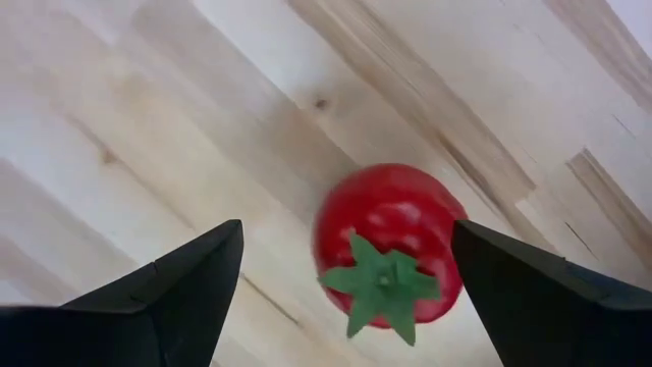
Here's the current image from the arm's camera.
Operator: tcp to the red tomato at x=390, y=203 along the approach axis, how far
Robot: 2.1 centimeters from the fingertips.
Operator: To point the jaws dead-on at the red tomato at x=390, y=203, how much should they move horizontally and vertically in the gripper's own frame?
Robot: That's 1.5 centimeters to the right and 0.3 centimeters up.
